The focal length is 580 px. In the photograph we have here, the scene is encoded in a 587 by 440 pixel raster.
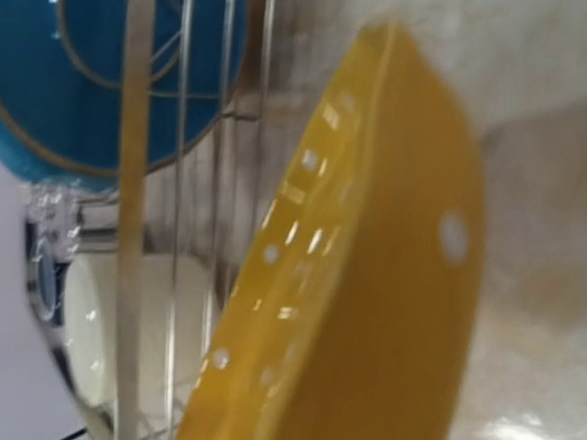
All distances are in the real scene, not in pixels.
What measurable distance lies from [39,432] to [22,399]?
2.50 inches

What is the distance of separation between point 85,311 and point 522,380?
0.827ft

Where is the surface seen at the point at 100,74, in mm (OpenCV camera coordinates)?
(-96, -72, 276)

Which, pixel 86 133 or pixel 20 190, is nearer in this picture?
pixel 86 133

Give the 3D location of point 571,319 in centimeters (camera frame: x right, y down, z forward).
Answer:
(10.3, 3.7, 20.4)

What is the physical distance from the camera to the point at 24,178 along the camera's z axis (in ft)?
0.903

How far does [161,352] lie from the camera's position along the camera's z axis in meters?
0.355

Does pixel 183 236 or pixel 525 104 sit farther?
pixel 183 236

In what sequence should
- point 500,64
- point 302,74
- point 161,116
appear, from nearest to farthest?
1. point 500,64
2. point 161,116
3. point 302,74

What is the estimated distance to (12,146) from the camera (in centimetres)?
25.4

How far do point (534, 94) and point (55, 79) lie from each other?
0.212 m

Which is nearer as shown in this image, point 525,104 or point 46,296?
point 525,104

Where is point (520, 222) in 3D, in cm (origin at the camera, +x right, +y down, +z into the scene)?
(8.9, 0.1, 22.2)

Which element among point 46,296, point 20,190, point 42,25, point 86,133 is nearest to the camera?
point 42,25

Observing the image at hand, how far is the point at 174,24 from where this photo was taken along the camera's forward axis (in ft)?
0.977

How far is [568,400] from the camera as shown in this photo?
0.205 metres

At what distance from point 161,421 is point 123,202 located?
16.5cm

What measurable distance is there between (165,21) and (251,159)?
123 mm

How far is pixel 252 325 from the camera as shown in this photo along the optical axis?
8.92 inches

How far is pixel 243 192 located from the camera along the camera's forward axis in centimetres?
40.2

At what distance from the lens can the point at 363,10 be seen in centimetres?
29.0

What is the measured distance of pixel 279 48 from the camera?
35.4cm
